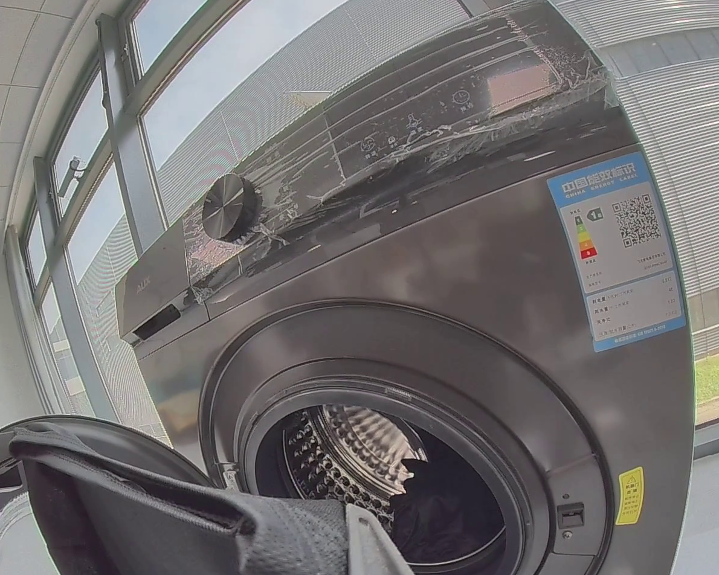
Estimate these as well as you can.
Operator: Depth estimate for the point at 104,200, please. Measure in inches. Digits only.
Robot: 63.2
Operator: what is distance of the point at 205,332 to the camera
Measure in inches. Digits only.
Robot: 12.0
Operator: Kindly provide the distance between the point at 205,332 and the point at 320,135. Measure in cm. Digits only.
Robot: 22.1
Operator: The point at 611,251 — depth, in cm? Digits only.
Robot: 16.2
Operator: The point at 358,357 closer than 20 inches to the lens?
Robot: Yep.
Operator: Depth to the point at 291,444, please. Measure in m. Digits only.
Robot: 0.388
